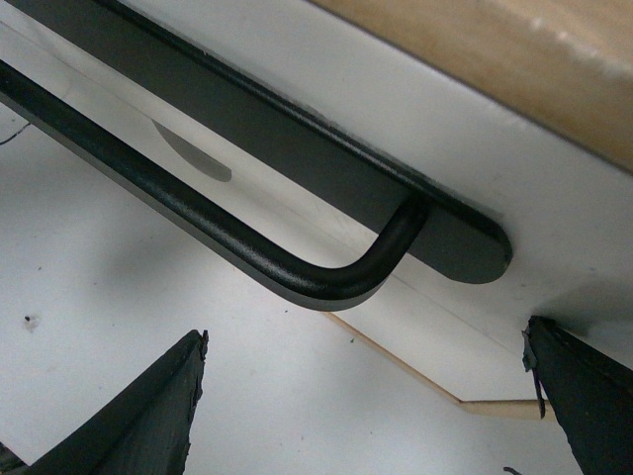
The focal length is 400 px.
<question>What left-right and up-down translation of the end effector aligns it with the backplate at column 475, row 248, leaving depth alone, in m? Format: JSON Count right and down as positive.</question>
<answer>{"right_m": 0.025, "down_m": -0.027}</answer>
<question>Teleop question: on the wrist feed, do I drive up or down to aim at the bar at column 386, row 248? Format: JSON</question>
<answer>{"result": "up"}</answer>
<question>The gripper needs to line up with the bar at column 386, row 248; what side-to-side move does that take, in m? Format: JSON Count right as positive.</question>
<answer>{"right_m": 0.006}</answer>
